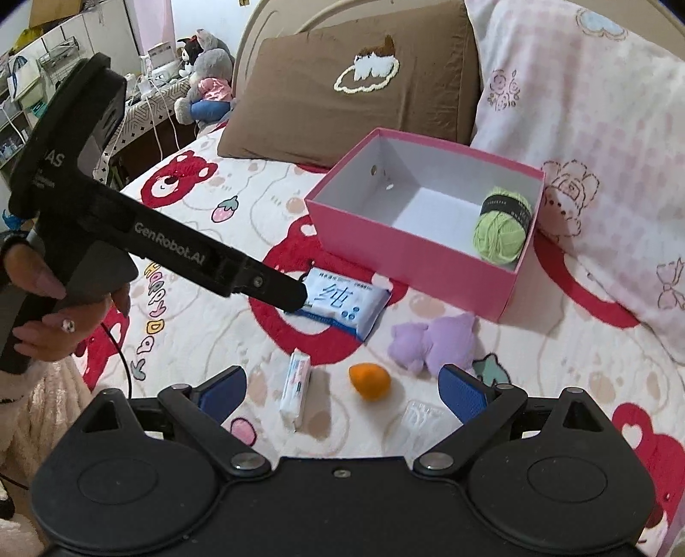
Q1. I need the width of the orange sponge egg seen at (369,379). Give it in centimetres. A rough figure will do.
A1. Approximately 4 centimetres

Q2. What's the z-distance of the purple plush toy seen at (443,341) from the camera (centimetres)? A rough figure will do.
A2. Approximately 35 centimetres

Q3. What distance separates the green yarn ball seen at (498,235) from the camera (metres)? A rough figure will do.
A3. Approximately 0.38 metres

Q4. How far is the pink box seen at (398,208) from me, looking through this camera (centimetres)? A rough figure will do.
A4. Approximately 52 centimetres

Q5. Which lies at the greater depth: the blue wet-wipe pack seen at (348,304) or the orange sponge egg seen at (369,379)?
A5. The blue wet-wipe pack

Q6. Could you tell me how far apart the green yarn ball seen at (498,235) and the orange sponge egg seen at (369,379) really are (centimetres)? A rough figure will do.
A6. Approximately 25 centimetres

